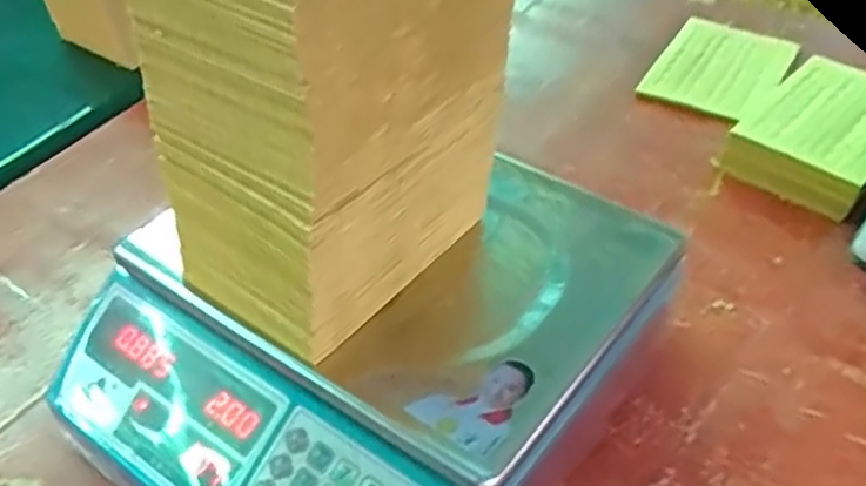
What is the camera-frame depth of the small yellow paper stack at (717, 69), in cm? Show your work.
Edges: (635, 91), (799, 48)
Physical span across the view ≈ 17.3 cm
Apparent span = √((799 − 635)² + (91 − 48)²) = 170 px
Focal length ≈ 790 px
Distance from the camera = focal length × physical span ÷ apparent span = 790 × 17.3 ÷ 170 = 80.4 cm
